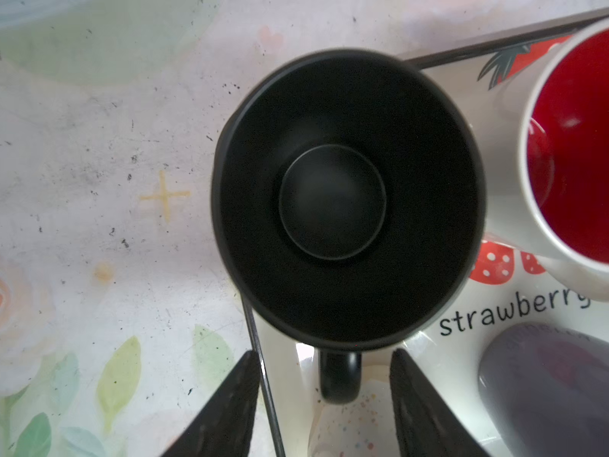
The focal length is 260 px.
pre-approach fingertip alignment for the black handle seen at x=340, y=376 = Right by 0.6cm, then down by 0.4cm
